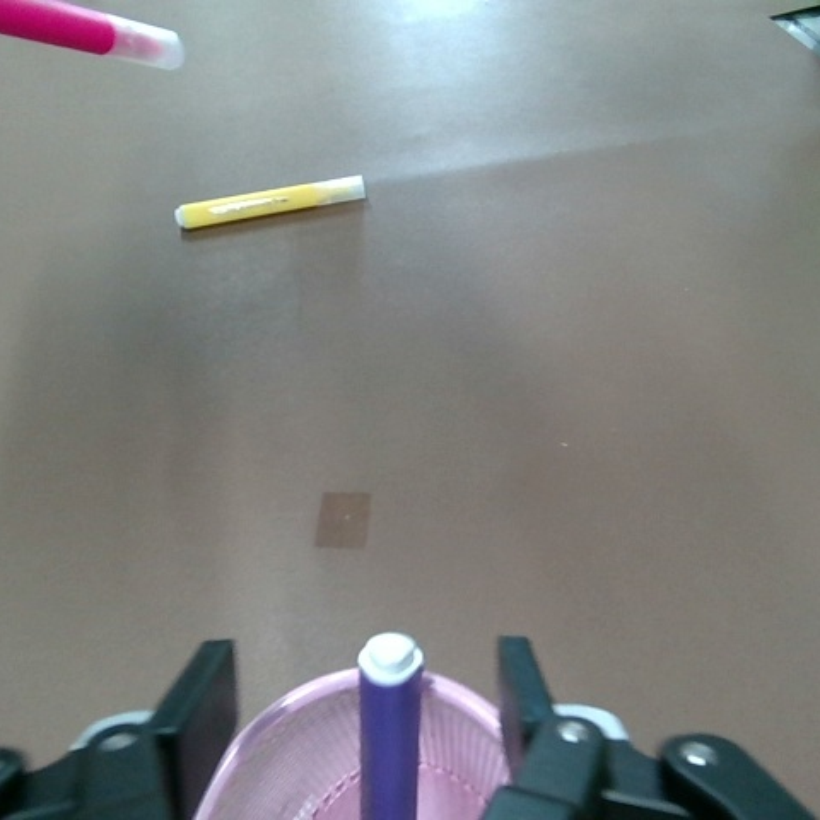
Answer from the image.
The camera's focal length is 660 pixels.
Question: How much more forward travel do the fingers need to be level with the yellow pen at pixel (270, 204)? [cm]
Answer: ~32.1 cm

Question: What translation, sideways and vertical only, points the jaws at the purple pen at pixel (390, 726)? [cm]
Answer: 0.6 cm to the right; 0.8 cm down

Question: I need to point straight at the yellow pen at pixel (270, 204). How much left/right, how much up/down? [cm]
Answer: 8.8 cm to the left; 18.6 cm up

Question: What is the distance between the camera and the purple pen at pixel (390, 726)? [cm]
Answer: ~15.3 cm

